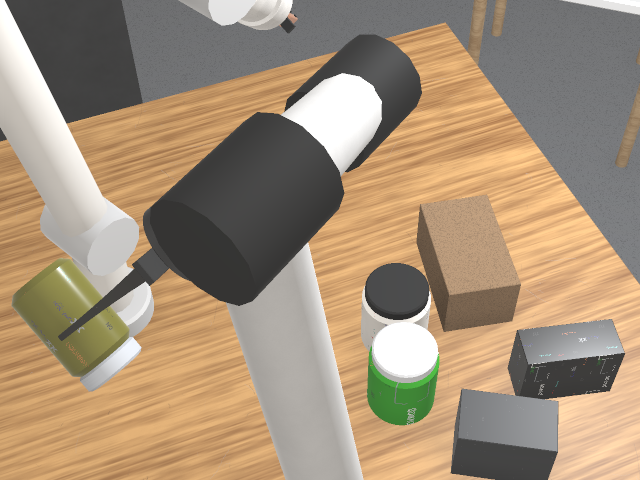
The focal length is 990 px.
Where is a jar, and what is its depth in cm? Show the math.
Pixel: (63, 308)
Opposite edges: (36, 276), (117, 372)
Size in pixels = sqrt((117 - 36)**2 + (372 - 276)**2) = 126 px
Physical size ~ 10.0 cm
Distance from the camera = focal length * physical size / size in pixels = 990 * 10.0 / 126 = 78.6 cm
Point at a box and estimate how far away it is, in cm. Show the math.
Pixel: (504, 436)
Opposite edges: (454, 430), (557, 444)
Size in pixels = sqrt((557 - 454)**2 + (444 - 430)**2) = 104 px
Physical size ~ 11.0 cm
Distance from the camera = focal length * physical size / size in pixels = 990 * 11.0 / 104 = 104.7 cm
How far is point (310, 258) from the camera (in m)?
0.545
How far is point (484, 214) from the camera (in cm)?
126.7
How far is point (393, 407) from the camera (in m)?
1.133
